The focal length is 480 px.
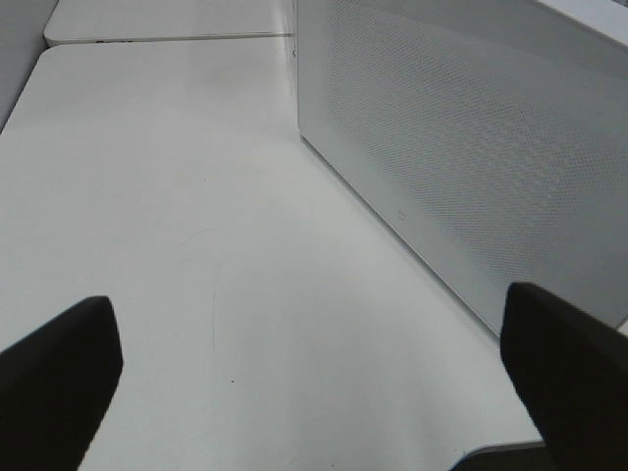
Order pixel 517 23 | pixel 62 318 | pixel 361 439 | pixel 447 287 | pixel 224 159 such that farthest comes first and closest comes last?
pixel 224 159
pixel 447 287
pixel 361 439
pixel 517 23
pixel 62 318

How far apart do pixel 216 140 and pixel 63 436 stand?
47.5cm

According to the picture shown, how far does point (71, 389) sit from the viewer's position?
0.325 ft

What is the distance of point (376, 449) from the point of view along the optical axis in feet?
1.10

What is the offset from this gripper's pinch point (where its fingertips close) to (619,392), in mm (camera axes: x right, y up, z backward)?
(51, 2, 40)

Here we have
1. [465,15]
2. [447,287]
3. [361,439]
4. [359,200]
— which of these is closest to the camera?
[465,15]

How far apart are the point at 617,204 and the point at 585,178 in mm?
20

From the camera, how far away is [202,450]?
0.34 metres

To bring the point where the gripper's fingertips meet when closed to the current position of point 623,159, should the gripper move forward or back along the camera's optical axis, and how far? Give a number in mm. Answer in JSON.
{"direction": "forward", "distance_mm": 114}

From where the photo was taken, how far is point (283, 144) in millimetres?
546

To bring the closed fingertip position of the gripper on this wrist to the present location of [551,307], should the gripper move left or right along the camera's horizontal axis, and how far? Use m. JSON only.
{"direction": "right", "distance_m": 0.051}

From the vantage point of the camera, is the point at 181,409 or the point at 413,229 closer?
the point at 181,409

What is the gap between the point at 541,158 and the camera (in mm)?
277

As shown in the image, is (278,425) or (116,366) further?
(278,425)

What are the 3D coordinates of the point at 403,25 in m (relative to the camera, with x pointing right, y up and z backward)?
(0.062, 0.129, -0.333)

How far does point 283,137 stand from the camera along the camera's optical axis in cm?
55.3

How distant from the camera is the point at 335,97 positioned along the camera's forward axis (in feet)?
1.48

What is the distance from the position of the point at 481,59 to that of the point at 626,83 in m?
0.09

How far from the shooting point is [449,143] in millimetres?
339

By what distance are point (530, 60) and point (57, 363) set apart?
0.26 m

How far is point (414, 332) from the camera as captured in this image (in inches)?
15.46

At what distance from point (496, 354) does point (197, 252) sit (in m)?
0.27

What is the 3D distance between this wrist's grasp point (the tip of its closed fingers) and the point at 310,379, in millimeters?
264

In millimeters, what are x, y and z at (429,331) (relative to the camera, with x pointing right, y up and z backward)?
(95, -95, -393)

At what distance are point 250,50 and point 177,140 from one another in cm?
20.4

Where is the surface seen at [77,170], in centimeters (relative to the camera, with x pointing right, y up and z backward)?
(-25.1, 4.7, -52.0)

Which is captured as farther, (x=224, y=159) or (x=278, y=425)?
(x=224, y=159)
